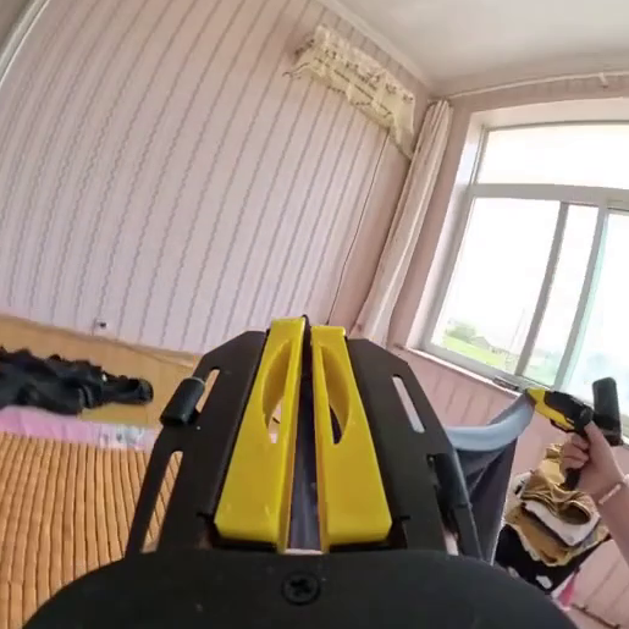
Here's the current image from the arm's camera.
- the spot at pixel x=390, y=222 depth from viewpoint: 2.61 metres.
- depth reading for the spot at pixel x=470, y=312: 2.30 metres.
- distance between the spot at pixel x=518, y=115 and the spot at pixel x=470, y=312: 1.56 metres.
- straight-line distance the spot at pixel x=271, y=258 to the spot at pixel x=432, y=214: 1.29 metres.
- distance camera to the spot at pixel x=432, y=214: 2.48 metres.
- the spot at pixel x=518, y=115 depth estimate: 2.08 metres.
